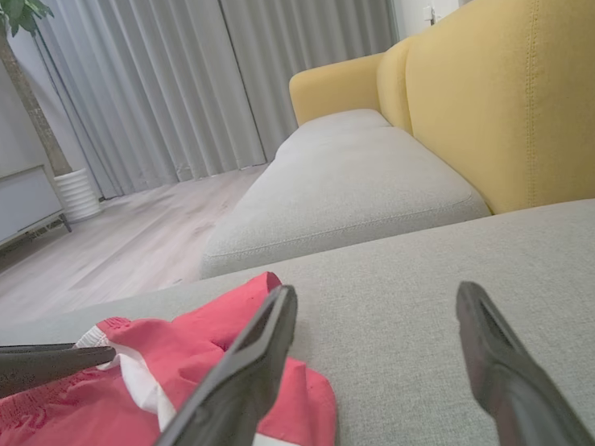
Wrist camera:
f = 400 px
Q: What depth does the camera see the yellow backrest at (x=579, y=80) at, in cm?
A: Maybe 52.4 cm.
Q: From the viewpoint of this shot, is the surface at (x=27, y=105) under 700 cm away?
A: Yes
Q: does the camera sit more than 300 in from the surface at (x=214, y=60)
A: No
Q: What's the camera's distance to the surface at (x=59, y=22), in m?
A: 3.813 m from the camera.
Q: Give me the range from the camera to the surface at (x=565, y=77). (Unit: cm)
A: It's about 52.9 cm away.
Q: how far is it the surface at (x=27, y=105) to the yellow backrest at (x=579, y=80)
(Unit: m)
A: Looks like 3.832 m.
